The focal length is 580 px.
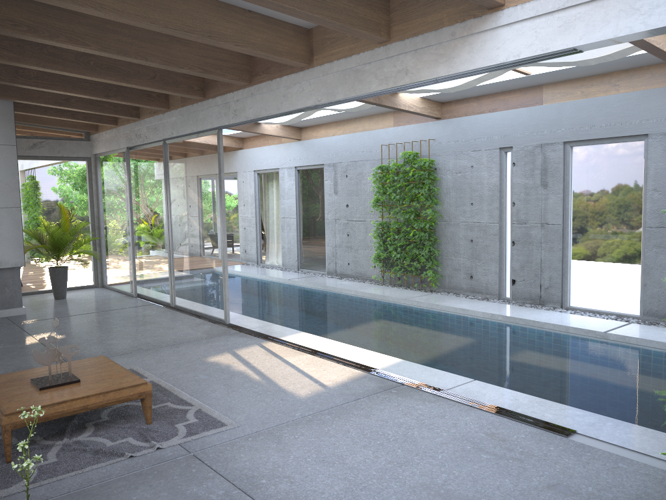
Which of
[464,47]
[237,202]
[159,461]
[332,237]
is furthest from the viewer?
[237,202]

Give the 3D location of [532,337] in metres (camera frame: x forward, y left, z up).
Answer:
(7.31, -2.53, -1.11)

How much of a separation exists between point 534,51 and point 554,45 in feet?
0.51

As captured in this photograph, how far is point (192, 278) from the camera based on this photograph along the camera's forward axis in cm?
895

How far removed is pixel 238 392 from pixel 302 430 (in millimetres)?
1091

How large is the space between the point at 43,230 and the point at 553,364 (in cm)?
939

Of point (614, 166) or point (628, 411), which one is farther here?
point (614, 166)

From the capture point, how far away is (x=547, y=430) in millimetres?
4289

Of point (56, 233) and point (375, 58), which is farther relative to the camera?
point (56, 233)

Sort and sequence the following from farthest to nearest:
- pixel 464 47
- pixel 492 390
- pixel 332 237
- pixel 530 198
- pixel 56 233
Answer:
1. pixel 332 237
2. pixel 56 233
3. pixel 530 198
4. pixel 492 390
5. pixel 464 47

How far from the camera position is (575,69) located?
7889 millimetres

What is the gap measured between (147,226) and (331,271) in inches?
169

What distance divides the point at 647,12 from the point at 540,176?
17.8 feet

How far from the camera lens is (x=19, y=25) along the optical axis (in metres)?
5.34

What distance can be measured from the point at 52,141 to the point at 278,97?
6.81m

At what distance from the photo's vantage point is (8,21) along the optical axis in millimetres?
5286

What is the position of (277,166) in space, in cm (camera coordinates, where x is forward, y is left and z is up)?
(1419, 137, 206)

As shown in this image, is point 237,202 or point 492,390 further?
point 237,202

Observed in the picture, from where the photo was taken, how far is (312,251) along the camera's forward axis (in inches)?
530

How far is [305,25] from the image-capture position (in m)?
5.91

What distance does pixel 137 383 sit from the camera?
4.50 meters

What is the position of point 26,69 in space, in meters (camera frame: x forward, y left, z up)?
(7.49, 3.97, 2.34)

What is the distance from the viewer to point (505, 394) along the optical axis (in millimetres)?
5087
